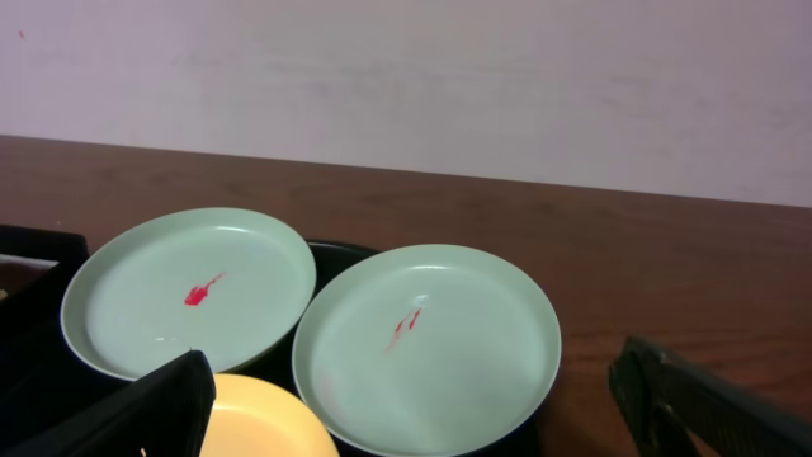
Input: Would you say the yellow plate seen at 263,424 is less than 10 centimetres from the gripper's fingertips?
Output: Nope
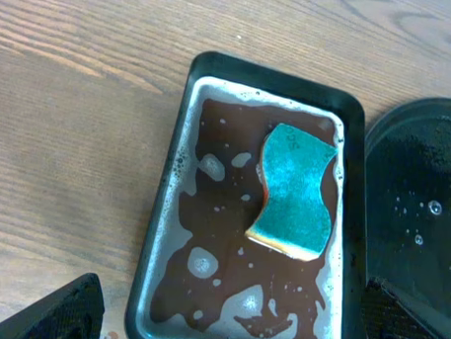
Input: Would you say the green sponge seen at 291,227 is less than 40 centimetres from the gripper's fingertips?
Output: Yep
